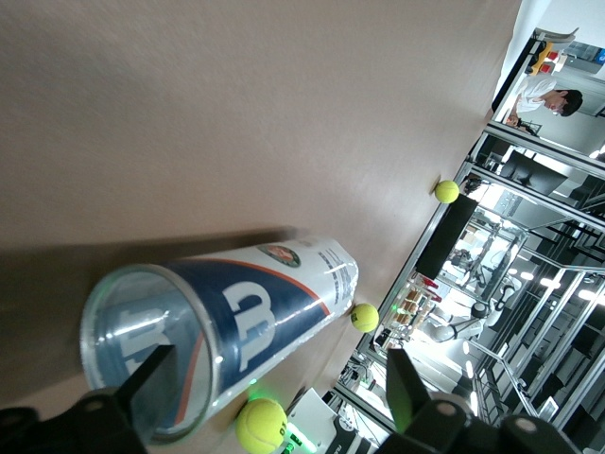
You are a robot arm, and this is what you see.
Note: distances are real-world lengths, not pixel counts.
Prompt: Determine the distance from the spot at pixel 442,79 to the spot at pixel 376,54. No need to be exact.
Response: Somewhere around 27 cm.

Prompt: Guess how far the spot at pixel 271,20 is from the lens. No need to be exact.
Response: Roughly 17 cm from the viewpoint.

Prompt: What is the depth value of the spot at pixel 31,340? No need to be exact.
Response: About 15 cm.

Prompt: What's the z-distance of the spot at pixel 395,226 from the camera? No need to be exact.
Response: I'd estimate 79 cm.

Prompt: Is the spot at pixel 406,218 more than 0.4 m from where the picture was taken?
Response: yes

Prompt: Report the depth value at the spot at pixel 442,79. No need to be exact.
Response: It's 51 cm away.

